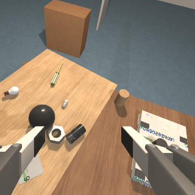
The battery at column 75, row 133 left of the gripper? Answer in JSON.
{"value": true}
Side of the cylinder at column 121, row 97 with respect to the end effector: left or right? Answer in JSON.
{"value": "right"}
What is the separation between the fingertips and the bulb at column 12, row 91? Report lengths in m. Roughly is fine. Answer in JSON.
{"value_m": 0.35}
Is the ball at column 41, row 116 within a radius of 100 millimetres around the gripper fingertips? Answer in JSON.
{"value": false}
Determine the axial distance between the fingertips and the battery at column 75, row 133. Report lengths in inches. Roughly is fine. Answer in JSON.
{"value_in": 9}
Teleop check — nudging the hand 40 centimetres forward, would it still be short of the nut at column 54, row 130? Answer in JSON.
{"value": false}
